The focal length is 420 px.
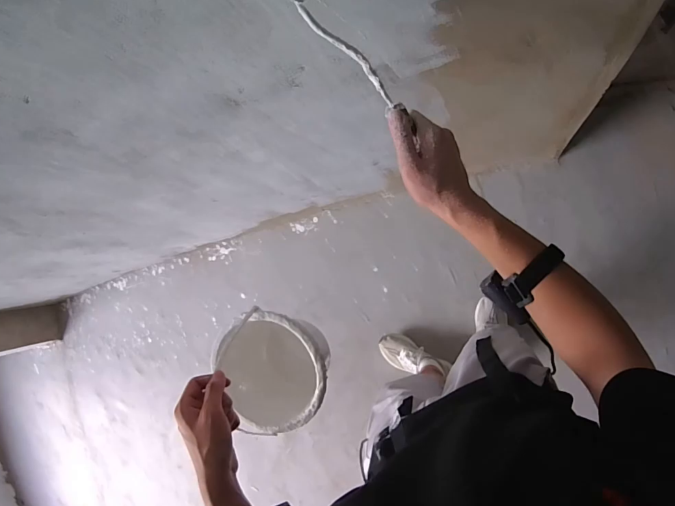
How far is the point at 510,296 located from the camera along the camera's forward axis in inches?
17.18

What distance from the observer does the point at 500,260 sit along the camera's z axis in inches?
16.85

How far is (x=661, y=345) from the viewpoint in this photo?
1.153 meters

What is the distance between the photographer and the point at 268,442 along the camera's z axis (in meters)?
1.580

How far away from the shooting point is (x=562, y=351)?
385 mm

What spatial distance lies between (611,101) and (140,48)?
1.529 metres

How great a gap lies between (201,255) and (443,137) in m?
1.546

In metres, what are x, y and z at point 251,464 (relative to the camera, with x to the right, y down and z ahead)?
(-0.384, 0.906, 1.630)

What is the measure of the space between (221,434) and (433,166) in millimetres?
368

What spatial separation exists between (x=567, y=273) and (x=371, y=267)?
1.173 m

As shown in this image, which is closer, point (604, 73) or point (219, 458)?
point (219, 458)

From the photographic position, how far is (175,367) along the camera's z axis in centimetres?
191.5

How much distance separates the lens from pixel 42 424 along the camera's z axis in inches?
91.46

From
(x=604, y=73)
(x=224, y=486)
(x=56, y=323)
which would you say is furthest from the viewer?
(x=56, y=323)

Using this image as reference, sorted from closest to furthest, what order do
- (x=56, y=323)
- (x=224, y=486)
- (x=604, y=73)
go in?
(x=224, y=486), (x=604, y=73), (x=56, y=323)

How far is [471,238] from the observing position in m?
0.449

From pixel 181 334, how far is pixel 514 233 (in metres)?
1.789

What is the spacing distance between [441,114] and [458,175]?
37.9cm

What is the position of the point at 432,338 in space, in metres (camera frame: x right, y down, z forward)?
(0.329, 0.292, 1.410)

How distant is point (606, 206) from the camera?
128.1 centimetres

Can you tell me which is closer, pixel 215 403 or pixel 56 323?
pixel 215 403

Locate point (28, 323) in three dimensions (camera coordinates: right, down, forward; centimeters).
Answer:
(-197.4, 37.9, 211.8)
